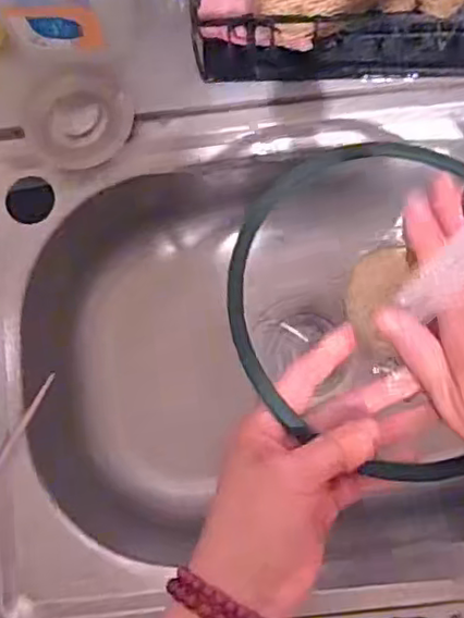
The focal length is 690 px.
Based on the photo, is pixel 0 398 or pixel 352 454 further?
pixel 0 398

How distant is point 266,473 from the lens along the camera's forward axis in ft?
1.167

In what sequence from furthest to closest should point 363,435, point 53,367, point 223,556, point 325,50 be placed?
point 53,367 > point 325,50 > point 363,435 > point 223,556

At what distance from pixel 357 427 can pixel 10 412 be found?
0.963ft

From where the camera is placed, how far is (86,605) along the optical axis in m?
0.537

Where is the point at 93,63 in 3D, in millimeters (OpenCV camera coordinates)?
(-109, -193, 523)

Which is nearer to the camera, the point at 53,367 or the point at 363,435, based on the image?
the point at 363,435

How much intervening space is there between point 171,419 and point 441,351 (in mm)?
355

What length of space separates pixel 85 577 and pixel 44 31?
1.363 ft

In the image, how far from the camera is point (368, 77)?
1.821 feet

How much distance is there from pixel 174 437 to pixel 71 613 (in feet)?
0.605

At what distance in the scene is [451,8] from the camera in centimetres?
43.8

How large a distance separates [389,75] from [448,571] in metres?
0.391

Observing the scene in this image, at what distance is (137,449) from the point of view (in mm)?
654

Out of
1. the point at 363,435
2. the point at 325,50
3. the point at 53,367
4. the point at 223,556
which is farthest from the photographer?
the point at 53,367

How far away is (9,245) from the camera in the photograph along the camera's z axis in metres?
0.560

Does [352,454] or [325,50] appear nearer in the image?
[352,454]

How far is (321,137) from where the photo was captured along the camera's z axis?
1.821 ft

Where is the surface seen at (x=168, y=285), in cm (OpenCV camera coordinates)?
(-6.5, -2.5, 69.9)

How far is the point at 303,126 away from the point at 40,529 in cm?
37.8

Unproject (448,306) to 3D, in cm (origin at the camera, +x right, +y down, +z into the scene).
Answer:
(12.0, -0.2, 38.4)

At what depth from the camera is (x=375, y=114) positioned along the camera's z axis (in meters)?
0.557

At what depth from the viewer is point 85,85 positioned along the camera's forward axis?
1.746 ft
